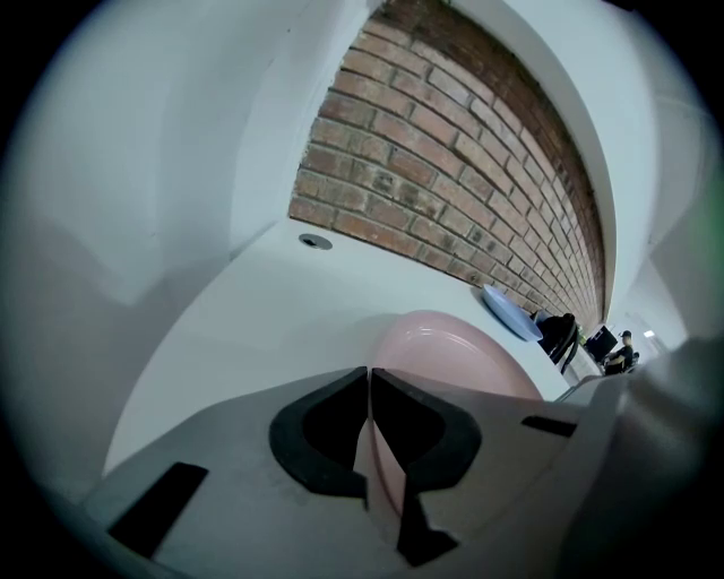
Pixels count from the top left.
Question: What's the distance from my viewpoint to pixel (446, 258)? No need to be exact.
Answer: 48 cm.

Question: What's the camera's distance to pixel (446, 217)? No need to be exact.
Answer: 41 cm.

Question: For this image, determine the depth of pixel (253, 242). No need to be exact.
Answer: 23 cm.

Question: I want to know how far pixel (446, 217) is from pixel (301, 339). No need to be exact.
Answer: 45 cm.

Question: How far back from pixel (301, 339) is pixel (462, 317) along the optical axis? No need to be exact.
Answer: 17 cm.

